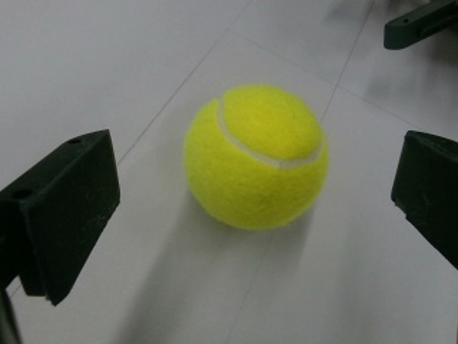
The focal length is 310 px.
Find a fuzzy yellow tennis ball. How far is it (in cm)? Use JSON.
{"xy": [255, 154], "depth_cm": 11.7}
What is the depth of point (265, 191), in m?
0.12
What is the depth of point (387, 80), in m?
0.24
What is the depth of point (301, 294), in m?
0.16
